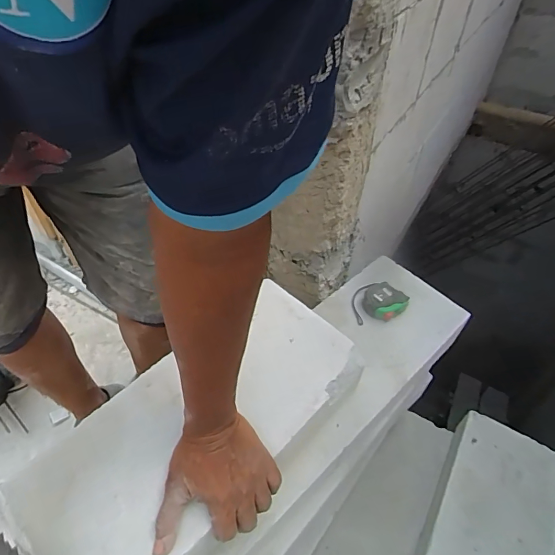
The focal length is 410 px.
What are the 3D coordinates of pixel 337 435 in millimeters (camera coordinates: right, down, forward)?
(87, 229, 592)

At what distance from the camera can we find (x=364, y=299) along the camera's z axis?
736mm

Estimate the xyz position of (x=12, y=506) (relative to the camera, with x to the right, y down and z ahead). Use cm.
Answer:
(-28.2, 24.4, 43.4)

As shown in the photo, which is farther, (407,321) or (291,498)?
(407,321)

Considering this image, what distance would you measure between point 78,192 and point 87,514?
367 mm

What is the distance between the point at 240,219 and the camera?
0.244 metres

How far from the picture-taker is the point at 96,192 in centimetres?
50.6

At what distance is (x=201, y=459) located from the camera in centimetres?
42.2

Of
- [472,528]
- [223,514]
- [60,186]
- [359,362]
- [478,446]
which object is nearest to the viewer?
[223,514]

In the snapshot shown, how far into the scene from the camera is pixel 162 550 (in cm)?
40.6

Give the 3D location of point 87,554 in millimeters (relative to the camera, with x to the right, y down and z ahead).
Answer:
(-190, 278, 409)

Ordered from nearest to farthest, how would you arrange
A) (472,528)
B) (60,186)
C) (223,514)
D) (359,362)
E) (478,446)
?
1. (223,514)
2. (60,186)
3. (359,362)
4. (472,528)
5. (478,446)

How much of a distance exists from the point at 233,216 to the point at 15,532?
422 millimetres

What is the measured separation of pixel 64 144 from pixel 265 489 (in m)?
0.391

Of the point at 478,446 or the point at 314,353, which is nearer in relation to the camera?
the point at 314,353

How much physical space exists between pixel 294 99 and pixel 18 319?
601 mm

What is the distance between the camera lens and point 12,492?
440mm

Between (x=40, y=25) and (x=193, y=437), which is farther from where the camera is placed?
(x=193, y=437)

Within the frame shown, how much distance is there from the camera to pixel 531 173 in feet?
7.807

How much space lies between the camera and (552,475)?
866mm

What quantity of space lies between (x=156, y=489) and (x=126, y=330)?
371 mm

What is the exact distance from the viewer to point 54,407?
1041 millimetres

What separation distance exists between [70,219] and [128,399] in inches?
9.70
